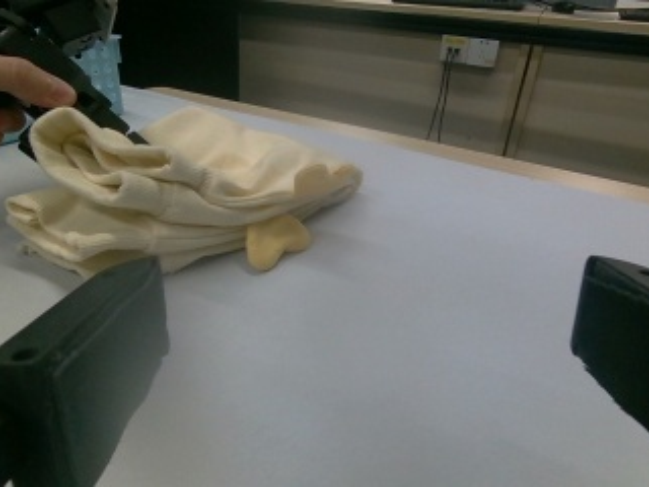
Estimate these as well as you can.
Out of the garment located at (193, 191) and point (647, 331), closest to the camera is point (647, 331).
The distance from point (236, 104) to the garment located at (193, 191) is 44.0cm.
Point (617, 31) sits 114.6cm from the camera.
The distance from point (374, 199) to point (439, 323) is 13.9cm.
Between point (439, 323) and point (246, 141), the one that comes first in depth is point (439, 323).
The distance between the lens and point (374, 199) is 33.8cm.
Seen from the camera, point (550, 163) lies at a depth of 138.1cm.
